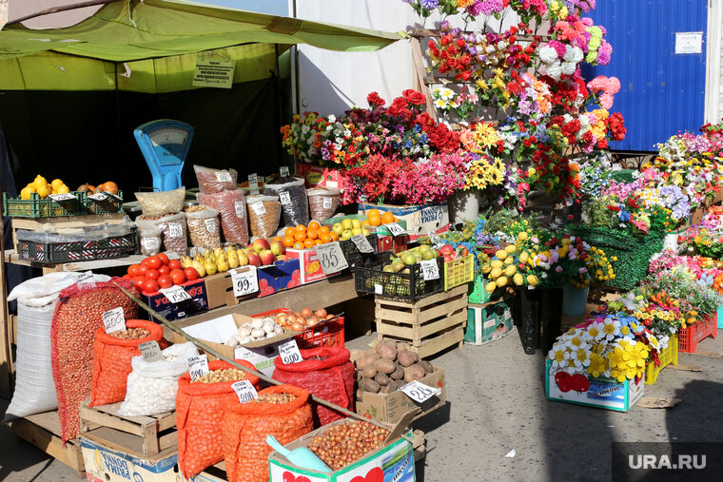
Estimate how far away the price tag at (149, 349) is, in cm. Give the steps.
Edges: (147, 341), (154, 361)
Actual size ~ 12.3 cm
Size in the image = sqrt((154 - 147)**2 + (361 - 341)**2) = 21 px
Focal length ~ 750 px
Distance = focal length * actual size / size in the image = 750 * 12.3 / 21 = 439.3 cm
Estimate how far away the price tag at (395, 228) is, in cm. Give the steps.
Edges: (383, 224), (406, 233)
Actual size ~ 23.4 cm
Size in the image = sqrt((406 - 383)**2 + (233 - 224)**2) = 25 px
Distance = focal length * actual size / size in the image = 750 * 23.4 / 25 = 702.0 cm
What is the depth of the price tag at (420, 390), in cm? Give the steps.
Edges: (404, 385), (439, 396)
Actual size ~ 22.6 cm
Size in the image = sqrt((439 - 404)**2 + (396 - 385)**2) = 37 px
Distance = focal length * actual size / size in the image = 750 * 22.6 / 37 = 458.1 cm
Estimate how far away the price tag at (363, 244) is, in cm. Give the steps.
Edges: (356, 235), (370, 253)
Actual size ~ 19.8 cm
Size in the image = sqrt((370 - 356)**2 + (253 - 235)**2) = 23 px
Distance = focal length * actual size / size in the image = 750 * 19.8 / 23 = 645.7 cm
